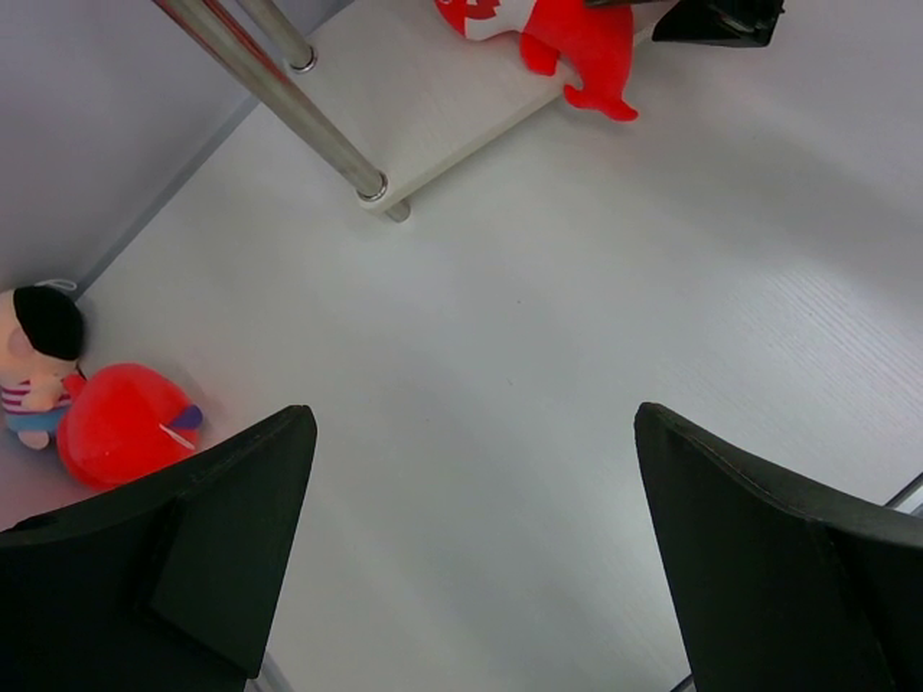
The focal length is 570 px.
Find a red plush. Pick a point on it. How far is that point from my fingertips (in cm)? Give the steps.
Where the fingertips would meet: pixel (472, 419), depth ~ 14.9 cm
Red plush: pixel (130, 424), depth ~ 50.2 cm
Ahead = object depth - fingertip depth = 50.2 - 14.9 = 35.3 cm
Right of the fingertips ~ -30.5 cm
Down from the fingertips ~ 5.1 cm
Distance = sqrt(ahead**2 + right**2 + down**2) = sqrt(35.3**2 + (-30.5)**2 + 5.1**2) = 46.9 cm
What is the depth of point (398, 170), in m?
0.504
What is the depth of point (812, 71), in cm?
48.7
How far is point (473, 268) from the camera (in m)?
0.542
